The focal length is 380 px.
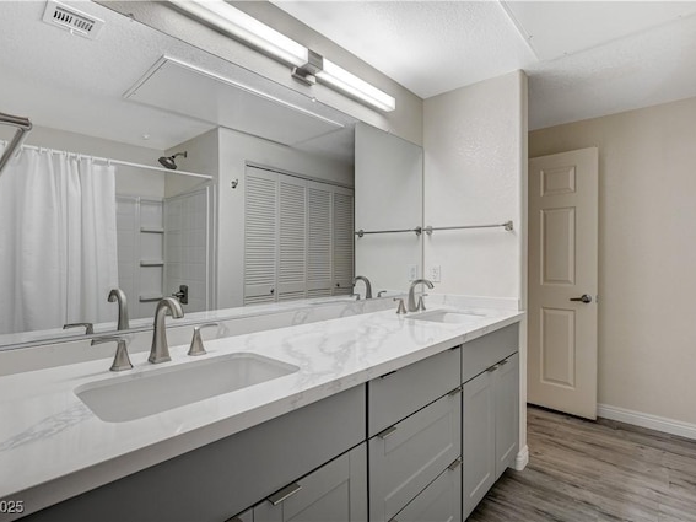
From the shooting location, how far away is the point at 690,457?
90.0 inches

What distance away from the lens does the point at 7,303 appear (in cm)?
101

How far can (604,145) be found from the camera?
2.87 metres

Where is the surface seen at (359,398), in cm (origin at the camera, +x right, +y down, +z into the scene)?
(3, 39, 108)

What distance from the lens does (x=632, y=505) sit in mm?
1850

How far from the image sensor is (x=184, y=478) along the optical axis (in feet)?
2.33

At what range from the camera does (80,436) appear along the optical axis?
0.68 metres

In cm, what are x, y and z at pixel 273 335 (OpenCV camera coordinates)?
(-30, 30, 151)

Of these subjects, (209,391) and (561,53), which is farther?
(561,53)

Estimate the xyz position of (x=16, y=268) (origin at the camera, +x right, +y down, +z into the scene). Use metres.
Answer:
(-0.90, 0.02, 1.02)

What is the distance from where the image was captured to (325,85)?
1838mm

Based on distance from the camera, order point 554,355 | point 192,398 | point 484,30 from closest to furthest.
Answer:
1. point 192,398
2. point 484,30
3. point 554,355

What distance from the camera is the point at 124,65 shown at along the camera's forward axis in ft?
3.96

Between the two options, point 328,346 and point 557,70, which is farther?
point 557,70

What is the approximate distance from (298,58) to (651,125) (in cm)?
259

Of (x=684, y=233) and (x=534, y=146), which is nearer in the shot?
(x=684, y=233)

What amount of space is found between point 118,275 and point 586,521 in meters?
2.21

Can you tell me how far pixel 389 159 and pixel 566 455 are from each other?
6.92ft

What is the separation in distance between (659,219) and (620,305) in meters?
0.66

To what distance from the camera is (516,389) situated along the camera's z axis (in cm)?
214

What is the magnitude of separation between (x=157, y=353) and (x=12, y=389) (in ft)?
1.05

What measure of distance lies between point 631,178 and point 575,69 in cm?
109

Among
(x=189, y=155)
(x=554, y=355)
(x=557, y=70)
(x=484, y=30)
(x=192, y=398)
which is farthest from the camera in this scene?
(x=554, y=355)
